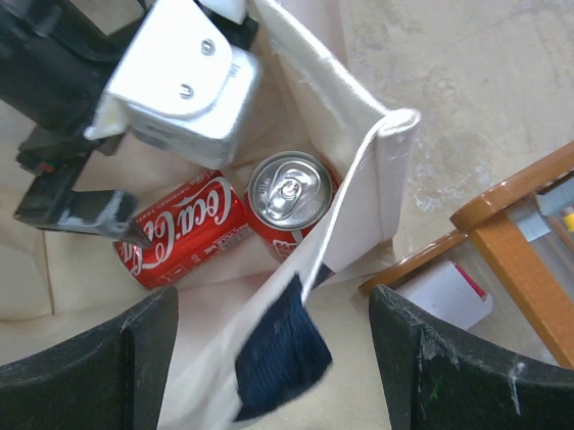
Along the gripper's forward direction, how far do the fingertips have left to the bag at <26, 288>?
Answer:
~0.112 m
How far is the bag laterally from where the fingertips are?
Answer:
left: 0.220 m
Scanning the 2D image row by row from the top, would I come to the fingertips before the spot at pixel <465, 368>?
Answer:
yes
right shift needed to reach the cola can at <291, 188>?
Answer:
yes
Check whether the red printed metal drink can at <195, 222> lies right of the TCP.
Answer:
no
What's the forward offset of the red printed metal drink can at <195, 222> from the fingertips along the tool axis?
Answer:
~0.134 m
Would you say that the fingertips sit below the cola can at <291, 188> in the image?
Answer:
yes
